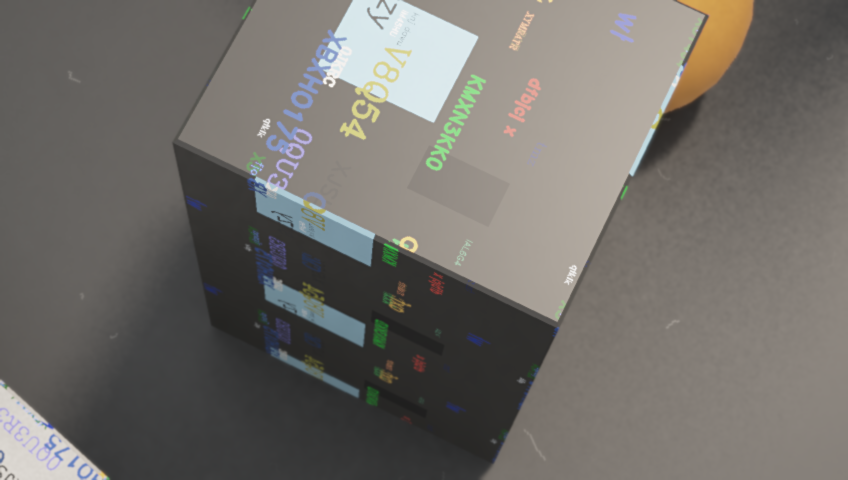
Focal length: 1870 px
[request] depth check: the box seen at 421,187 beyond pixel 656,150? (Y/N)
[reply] N
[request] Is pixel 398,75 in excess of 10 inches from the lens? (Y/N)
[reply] Y
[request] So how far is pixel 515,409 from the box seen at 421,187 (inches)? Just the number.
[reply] 3.0
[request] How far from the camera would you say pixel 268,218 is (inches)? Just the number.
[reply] 13.7
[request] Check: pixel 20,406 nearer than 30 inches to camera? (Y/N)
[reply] Y
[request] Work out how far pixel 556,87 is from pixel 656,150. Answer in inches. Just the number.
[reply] 5.5
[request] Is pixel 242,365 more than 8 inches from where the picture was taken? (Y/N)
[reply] Y
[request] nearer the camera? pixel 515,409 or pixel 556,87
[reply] pixel 556,87
